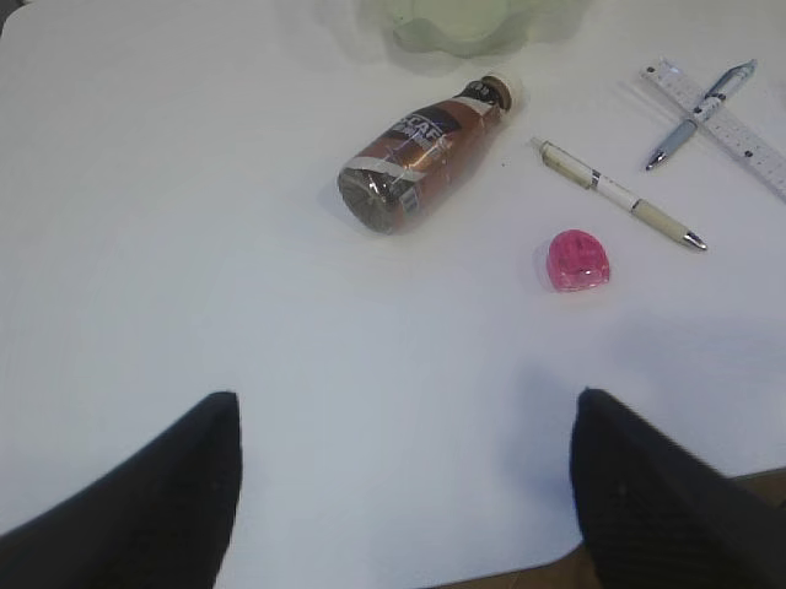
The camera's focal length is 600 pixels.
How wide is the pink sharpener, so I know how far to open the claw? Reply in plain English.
roughly 3.9 centimeters
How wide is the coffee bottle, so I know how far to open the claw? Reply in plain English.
The coffee bottle: about 6.2 centimeters.
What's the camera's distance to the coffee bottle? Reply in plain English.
It's roughly 41.4 centimeters from the lens.
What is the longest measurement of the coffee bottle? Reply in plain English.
I'd guess 15.6 centimeters.
